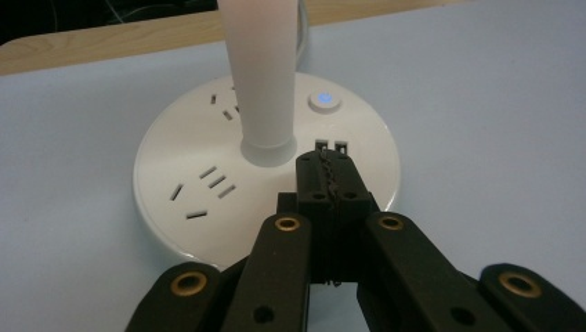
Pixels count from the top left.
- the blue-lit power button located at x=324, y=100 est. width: 16 mm
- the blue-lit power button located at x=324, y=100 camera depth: 147 mm
